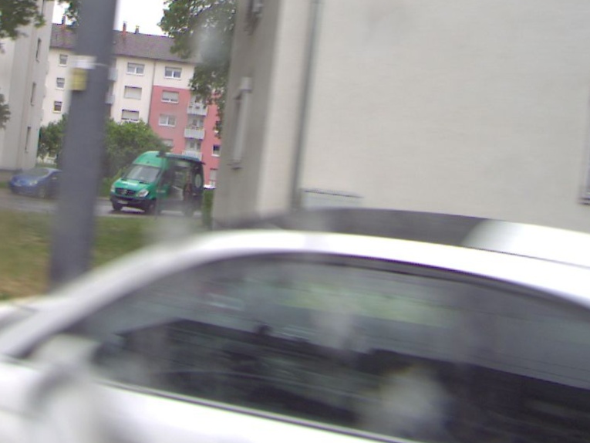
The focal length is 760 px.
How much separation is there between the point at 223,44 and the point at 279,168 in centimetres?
2720

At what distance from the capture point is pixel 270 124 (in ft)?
35.2

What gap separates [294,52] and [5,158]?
114ft

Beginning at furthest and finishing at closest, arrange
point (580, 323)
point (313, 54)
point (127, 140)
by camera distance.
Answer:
1. point (127, 140)
2. point (313, 54)
3. point (580, 323)

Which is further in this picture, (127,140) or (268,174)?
(127,140)

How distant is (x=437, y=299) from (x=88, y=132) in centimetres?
529

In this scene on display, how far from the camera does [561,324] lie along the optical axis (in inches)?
74.0

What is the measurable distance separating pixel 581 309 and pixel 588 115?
33.5ft

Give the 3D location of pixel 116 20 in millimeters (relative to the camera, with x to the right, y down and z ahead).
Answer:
(-1611, -1762, 6711)

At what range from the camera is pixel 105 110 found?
679 centimetres

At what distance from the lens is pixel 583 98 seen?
1139 centimetres

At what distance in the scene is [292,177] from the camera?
1080cm

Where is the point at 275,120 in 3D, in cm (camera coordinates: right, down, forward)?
(-30, -135, 1073)

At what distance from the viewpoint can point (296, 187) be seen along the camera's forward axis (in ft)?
34.9

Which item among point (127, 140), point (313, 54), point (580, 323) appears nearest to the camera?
point (580, 323)

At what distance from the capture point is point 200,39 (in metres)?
38.1

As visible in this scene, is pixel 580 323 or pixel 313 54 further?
pixel 313 54

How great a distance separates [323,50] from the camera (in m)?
10.8

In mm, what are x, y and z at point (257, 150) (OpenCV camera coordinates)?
(-587, -1049, 11680)

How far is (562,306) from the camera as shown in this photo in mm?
1880

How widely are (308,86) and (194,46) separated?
89.4 feet

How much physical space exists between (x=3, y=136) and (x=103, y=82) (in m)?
36.9
